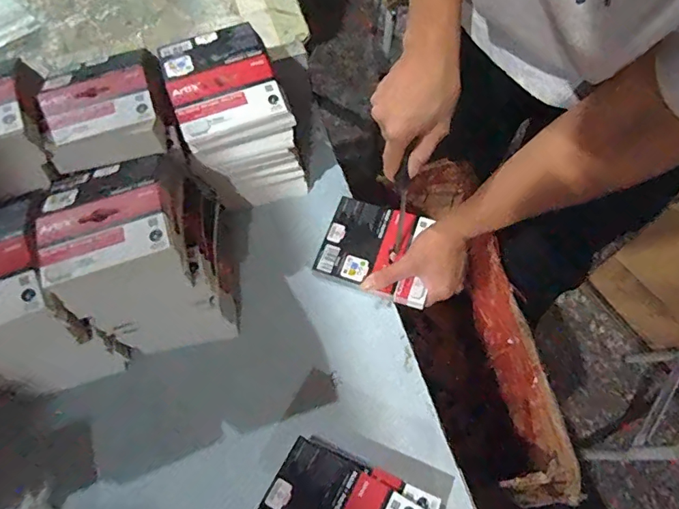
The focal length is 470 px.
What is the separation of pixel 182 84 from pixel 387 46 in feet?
2.240

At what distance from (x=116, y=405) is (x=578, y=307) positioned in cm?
103.9

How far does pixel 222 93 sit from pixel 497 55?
0.852 ft

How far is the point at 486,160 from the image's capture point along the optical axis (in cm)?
68.9

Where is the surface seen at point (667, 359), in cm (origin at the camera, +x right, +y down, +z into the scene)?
(71.7, 23.1, 95.8)

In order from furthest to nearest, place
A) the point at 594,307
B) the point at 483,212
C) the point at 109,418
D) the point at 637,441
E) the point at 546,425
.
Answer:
the point at 594,307, the point at 637,441, the point at 546,425, the point at 109,418, the point at 483,212

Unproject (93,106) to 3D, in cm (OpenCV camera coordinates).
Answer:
(-22.8, -13.9, 46.2)

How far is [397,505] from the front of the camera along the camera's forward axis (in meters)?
0.395

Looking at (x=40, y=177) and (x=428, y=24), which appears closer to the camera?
(x=428, y=24)

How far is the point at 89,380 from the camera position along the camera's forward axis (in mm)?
495

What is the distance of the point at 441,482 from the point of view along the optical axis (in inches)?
17.15

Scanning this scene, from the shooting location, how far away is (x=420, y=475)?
441 mm

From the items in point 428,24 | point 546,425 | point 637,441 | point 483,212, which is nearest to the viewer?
point 428,24

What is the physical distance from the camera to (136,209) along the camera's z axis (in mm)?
408

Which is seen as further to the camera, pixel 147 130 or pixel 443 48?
pixel 147 130

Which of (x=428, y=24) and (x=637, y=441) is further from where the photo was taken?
(x=637, y=441)

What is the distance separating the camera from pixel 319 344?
0.507 metres

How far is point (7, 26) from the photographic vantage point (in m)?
0.611

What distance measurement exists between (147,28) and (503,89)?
48.4cm

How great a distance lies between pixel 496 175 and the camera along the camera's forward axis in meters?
0.427

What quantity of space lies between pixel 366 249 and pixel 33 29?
1.616 ft

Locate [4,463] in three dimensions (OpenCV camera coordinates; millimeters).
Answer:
(-308, 194, 464)

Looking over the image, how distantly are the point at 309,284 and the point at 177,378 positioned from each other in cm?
16.4
